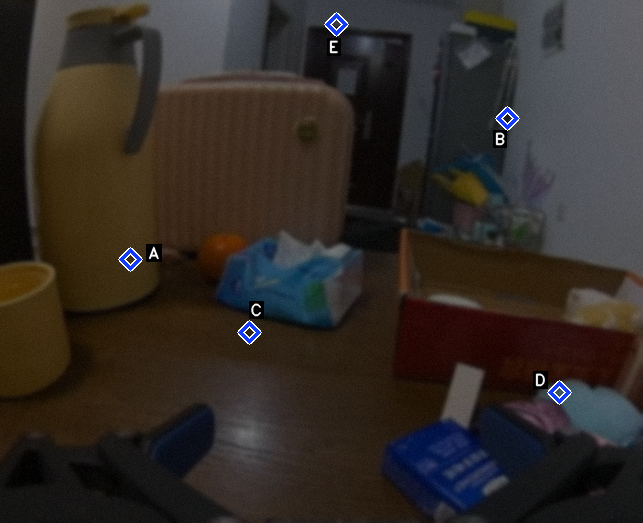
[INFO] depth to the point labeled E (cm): 413.6
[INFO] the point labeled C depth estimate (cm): 37.0
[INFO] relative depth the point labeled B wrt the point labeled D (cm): 243.2
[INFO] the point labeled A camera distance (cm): 39.1
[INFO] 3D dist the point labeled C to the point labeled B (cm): 292.0
